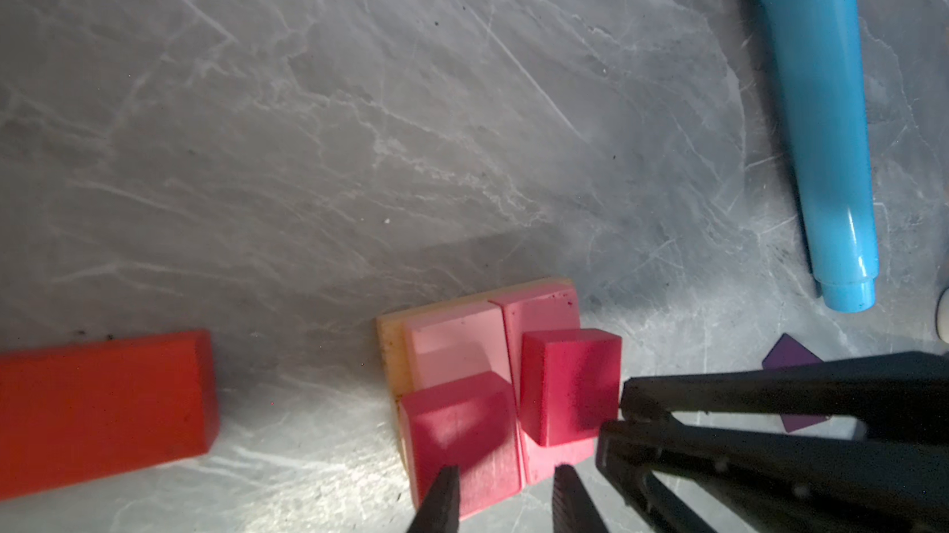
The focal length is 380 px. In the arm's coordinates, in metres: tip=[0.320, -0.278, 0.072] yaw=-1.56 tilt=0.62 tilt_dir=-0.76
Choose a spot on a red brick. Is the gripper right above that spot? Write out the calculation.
Red brick: pixel (92, 408)
Where the gripper would land: (482, 464)
Error right in the picture ≈ -0.090 m
Error up in the picture ≈ 0.019 m
Picture right, in the arm's axes = (cos(yaw), sin(yaw)) = (cos(-1.56), sin(-1.56)) = (0.011, -1.000)
Picture up, in the arm's axes = (-sin(yaw), cos(yaw)) = (1.000, 0.011)
Move = error right × picture right + error up × picture up = -0.090 × (0.011, -1.000) + 0.019 × (1.000, 0.011) = (0.018, 0.090) m
New position = tip + move = (0.320, -0.278) + (0.018, 0.090) = (0.338, -0.188) m
Length of the move = √(0.018² + 0.090²) = 0.092 m
Lined up (within 0.02 m)? 0.092 ≥ 0.02, so no
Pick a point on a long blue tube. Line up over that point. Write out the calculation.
Long blue tube: pixel (815, 112)
Where the gripper would land: (482, 464)
Error right in the picture ≈ 0.200 m
Error up in the picture ≈ 0.126 m
Picture right, in the arm's axes = (cos(yaw), sin(yaw)) = (cos(-1.56), sin(-1.56)) = (0.011, -1.000)
Picture up, in the arm's axes = (-sin(yaw), cos(yaw)) = (1.000, 0.011)
Move = error right × picture right + error up × picture up = 0.200 × (0.011, -1.000) + 0.126 × (1.000, 0.011) = (0.128, -0.199) m
New position = tip + move = (0.320, -0.278) + (0.128, -0.199) = (0.448, -0.477) m
Length of the move = √(0.128² + (-0.199)²) = 0.237 m
Lined up already (within 0.02 m)? 0.237 ≥ 0.02, so no
